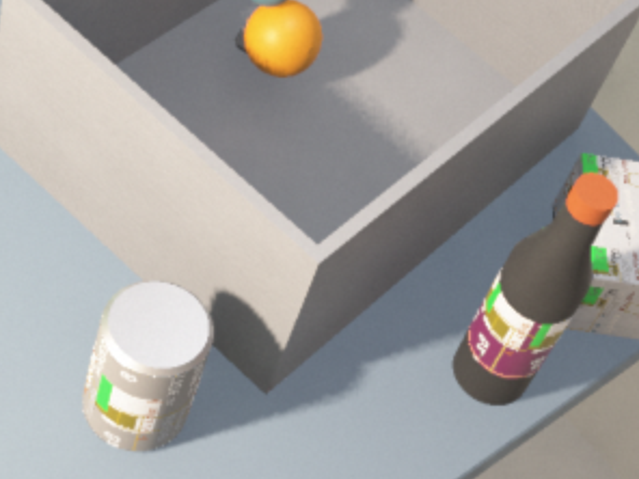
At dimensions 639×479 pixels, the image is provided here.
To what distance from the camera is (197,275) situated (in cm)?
119.9

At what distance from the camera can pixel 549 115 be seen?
4.332 ft

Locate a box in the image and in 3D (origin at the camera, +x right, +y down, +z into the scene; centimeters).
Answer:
(624, 251), at (23.3, 0.9, 128.3)

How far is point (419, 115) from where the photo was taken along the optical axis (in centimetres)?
140.9

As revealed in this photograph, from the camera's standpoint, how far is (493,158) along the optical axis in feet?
4.171

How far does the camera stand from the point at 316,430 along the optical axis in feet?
3.992

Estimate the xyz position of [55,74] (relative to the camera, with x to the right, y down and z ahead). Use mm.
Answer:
(-185, -116, 1185)

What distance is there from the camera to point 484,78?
4.759 feet

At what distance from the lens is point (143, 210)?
1.202 metres

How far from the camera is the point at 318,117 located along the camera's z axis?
138.2cm

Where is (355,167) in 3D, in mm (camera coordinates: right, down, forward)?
(29, -58, 1361)

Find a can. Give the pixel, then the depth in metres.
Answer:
[147,365], 1.088 metres
